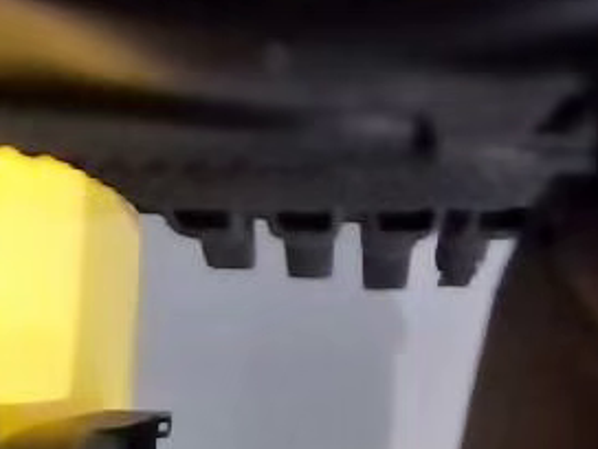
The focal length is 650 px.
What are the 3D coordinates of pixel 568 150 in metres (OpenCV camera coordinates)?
(0.022, -0.006, 0.055)

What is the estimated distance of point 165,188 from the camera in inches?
2.92

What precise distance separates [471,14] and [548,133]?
0.50 inches

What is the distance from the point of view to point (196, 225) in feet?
0.320

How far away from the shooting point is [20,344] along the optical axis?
294 mm

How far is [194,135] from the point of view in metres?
0.057

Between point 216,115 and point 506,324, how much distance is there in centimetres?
3.1

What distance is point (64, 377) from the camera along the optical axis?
0.360 meters

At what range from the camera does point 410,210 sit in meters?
0.080

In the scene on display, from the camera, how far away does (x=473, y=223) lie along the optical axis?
84 mm

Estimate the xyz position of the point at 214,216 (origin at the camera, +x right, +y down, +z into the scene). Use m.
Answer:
(-0.011, -0.001, 0.092)

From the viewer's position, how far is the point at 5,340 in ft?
0.901

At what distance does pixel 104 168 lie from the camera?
0.066m

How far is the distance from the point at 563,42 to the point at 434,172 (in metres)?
0.018

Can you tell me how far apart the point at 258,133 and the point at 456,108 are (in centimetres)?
1.6

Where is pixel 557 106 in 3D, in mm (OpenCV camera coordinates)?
(20, -9, 51)
